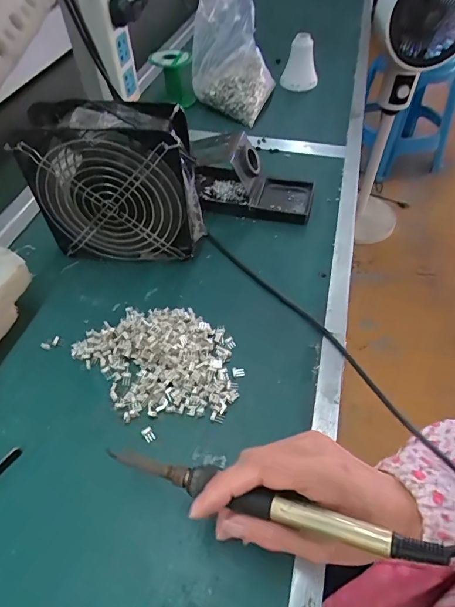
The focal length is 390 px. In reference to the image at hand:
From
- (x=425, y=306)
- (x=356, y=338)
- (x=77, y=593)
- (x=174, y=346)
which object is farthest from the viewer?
(x=425, y=306)

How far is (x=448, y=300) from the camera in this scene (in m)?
1.426

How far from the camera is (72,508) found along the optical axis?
28.4 centimetres

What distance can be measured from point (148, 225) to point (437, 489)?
0.325 m

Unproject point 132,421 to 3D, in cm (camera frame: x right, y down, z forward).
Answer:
(-7.8, 9.6, 32.2)

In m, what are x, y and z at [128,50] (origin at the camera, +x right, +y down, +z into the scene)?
(-0.134, -0.343, 0.535)

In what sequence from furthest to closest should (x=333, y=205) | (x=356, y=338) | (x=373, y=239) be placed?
(x=373, y=239), (x=356, y=338), (x=333, y=205)

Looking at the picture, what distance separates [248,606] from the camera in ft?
0.807

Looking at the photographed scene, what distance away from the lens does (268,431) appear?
31.4 centimetres

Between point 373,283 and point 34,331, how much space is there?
127.7 cm

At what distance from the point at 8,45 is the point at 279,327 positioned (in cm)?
64.9

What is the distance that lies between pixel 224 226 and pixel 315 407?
241 millimetres

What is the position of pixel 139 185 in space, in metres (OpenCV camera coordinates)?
(-0.081, -0.108, 0.361)

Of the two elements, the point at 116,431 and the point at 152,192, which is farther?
the point at 152,192

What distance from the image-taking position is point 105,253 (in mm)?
430

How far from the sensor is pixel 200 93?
25.25 inches

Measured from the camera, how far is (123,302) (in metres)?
0.401

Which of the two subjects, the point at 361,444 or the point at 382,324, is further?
the point at 382,324

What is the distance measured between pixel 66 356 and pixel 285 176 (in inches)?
13.70

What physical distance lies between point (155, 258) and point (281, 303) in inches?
5.83

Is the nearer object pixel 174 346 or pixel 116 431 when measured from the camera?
pixel 116 431

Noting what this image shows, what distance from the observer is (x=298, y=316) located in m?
0.383

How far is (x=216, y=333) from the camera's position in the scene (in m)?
0.371
